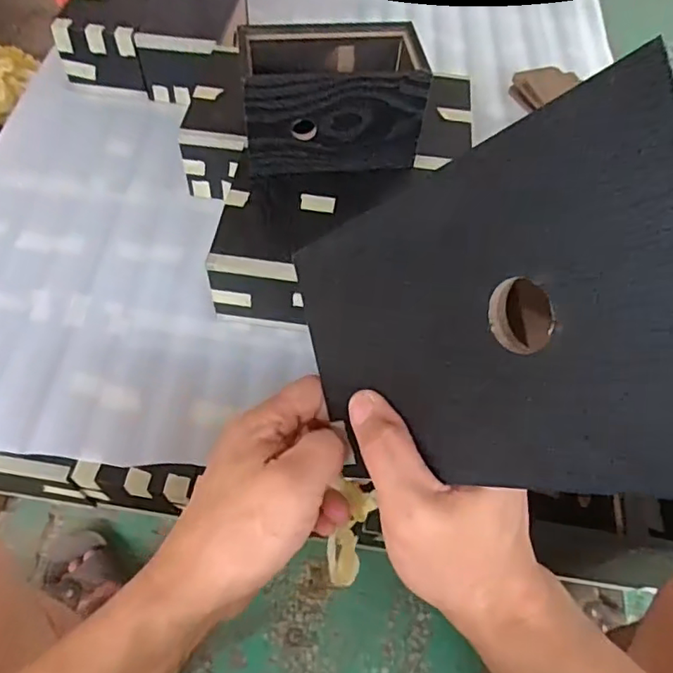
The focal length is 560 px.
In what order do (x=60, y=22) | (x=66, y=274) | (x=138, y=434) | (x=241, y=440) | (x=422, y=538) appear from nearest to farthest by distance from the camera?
(x=422, y=538), (x=241, y=440), (x=138, y=434), (x=66, y=274), (x=60, y=22)

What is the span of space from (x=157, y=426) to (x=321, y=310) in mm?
416

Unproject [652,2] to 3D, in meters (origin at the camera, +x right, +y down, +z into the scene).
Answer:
(1.224, -1.292, 2.176)

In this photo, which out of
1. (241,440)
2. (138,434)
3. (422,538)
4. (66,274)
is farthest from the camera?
(66,274)

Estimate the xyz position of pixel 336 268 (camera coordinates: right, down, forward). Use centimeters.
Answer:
(0.0, -3.6, 29.9)

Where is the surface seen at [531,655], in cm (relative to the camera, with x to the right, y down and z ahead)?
(8.9, 14.5, 25.6)

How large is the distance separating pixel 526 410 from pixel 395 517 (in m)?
0.08

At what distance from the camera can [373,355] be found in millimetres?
285

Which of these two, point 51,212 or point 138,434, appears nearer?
point 138,434

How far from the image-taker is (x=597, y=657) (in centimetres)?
25.4

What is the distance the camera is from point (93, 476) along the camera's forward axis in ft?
2.08

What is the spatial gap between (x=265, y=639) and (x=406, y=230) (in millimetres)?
708

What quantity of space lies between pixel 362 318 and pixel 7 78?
53.02 inches

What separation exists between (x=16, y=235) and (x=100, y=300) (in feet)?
0.58

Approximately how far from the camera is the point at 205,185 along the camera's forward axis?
0.86m

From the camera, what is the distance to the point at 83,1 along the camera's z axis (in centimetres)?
95.2

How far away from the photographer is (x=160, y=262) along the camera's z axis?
78.1cm

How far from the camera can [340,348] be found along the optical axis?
0.31 m

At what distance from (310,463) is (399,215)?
0.411 feet

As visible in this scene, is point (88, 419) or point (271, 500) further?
point (88, 419)

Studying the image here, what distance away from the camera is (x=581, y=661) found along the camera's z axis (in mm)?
251

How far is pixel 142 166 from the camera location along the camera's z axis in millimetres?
909
